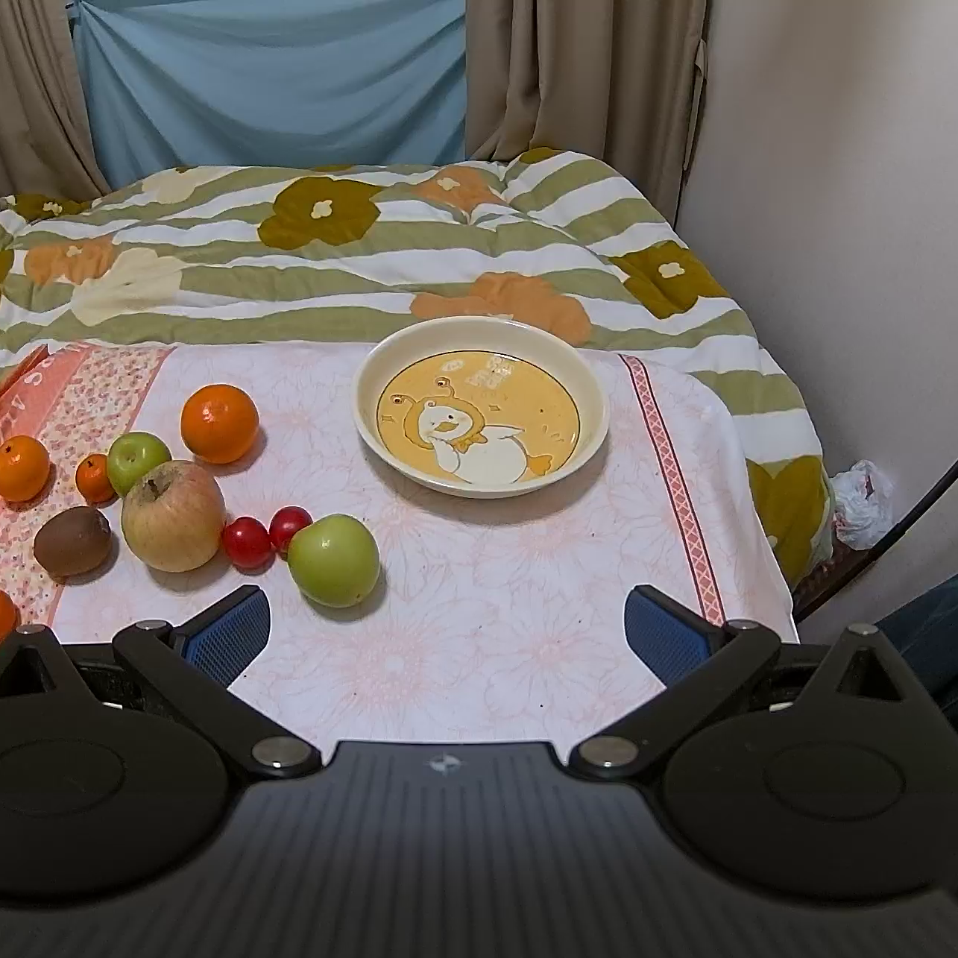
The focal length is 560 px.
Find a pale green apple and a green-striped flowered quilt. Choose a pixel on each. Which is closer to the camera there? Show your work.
Pale green apple: pixel (332, 560), depth ≈ 31.6 cm
Green-striped flowered quilt: pixel (316, 247), depth ≈ 97.5 cm
Comparison: 31.6 < 97.5
Answer: pale green apple
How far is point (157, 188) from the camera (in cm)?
119.0
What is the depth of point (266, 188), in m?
1.099
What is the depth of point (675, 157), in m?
1.289
